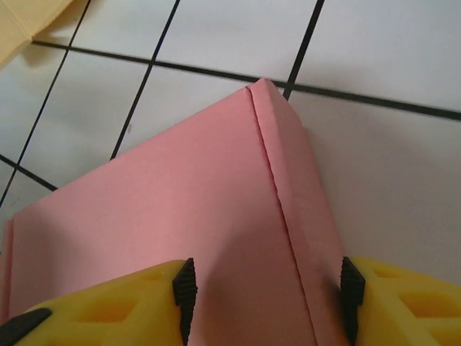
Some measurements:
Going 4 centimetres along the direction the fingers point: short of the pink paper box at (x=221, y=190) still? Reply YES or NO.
NO.

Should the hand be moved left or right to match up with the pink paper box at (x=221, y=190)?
Left.

